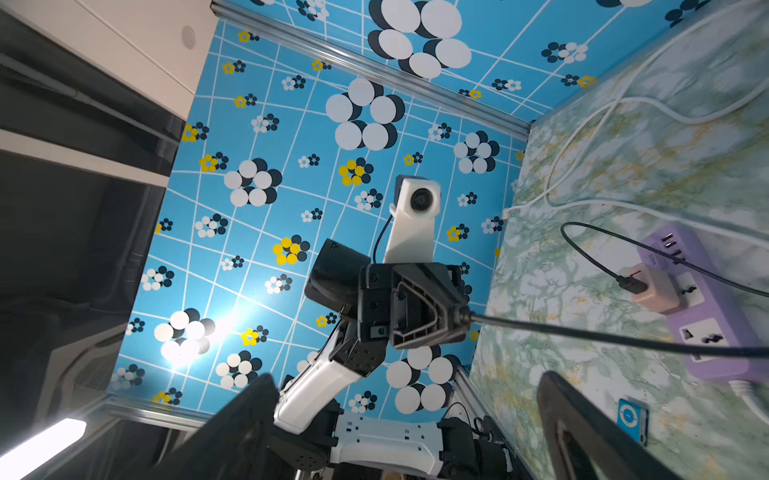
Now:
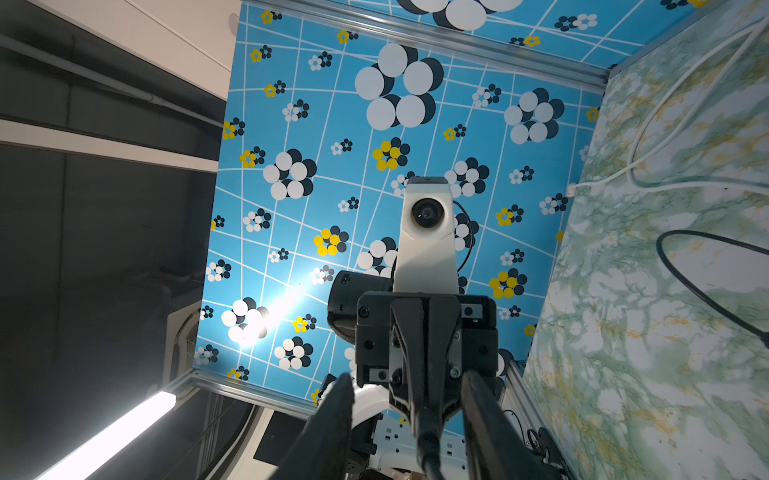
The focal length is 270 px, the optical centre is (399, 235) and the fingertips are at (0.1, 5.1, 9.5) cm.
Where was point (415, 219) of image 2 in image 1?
[412, 204]
